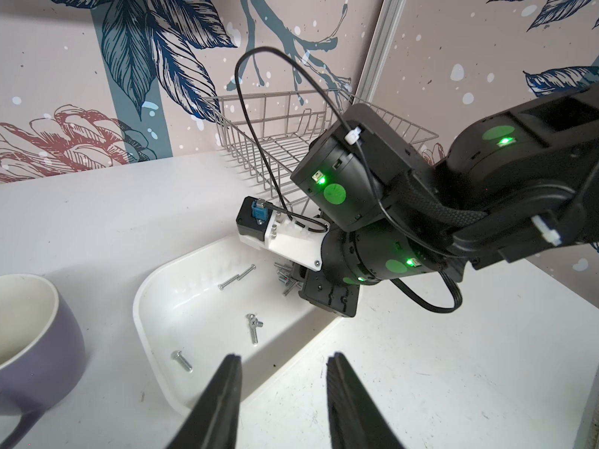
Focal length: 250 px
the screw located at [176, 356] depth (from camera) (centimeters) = 27.9
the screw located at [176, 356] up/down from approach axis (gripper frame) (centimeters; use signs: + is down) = 16.5
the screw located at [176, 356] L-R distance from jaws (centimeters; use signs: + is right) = -12.1
